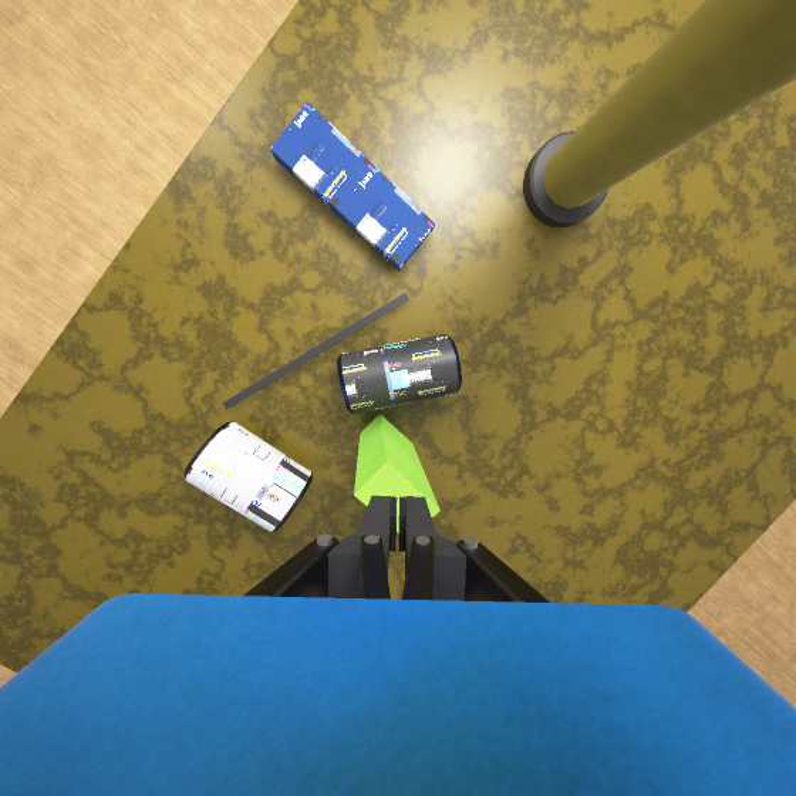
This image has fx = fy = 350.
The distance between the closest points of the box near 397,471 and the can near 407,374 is 12 millimetres.
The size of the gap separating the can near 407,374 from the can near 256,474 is 82 millimetres.
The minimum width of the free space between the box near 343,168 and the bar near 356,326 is 24 millimetres.
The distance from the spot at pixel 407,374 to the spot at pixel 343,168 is 217 millimetres.
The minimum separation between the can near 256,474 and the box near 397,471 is 64 millimetres.
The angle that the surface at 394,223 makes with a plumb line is 90 deg.
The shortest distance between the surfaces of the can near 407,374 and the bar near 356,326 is 20 millimetres.
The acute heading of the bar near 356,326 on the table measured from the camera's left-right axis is 31 deg.
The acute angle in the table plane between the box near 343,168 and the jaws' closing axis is 39 deg.
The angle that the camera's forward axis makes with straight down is 10 deg.
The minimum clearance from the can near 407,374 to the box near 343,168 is 77 millimetres.
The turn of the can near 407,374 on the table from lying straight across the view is 11 deg.
